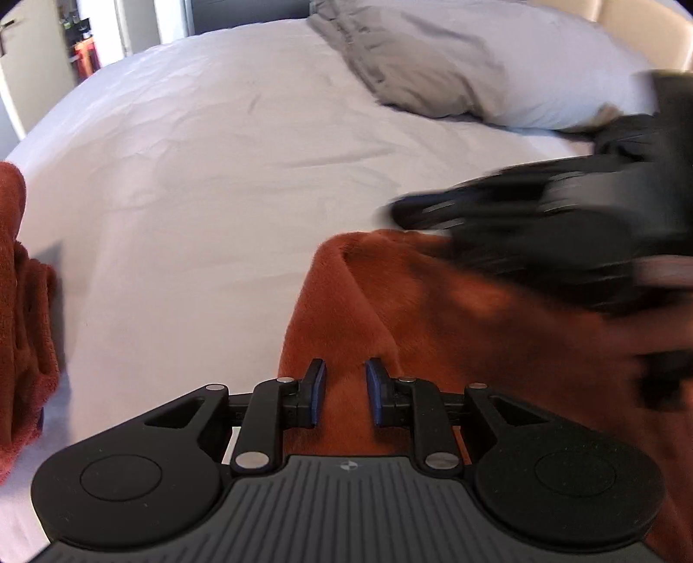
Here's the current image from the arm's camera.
Where along the depth axis is the rust-orange fleece garment near (433, 312), counting from the camera?

The camera is separated from the rust-orange fleece garment near (433, 312) by 18.5 cm.

What depth would a depth sensor at the camera report for the white bed near (217, 173)?

From where the picture was taken, the white bed near (217, 173) is about 28.7 cm away.

Work out which of the spot at pixel (298, 24) and the spot at pixel (124, 380) is closer to the camera.

Looking at the spot at pixel (298, 24) and the spot at pixel (124, 380), the camera sits closer to the spot at pixel (124, 380).

The spot at pixel (138, 97) closer than the spot at pixel (220, 346)?

no

Is the distance from the camera to the spot at pixel (354, 62) smaller than the distance from the camera to the spot at pixel (273, 93)?

no

distance from camera to the spot at pixel (387, 160)?

Judging by eye, the spot at pixel (387, 160) is 31.6 cm from the camera.

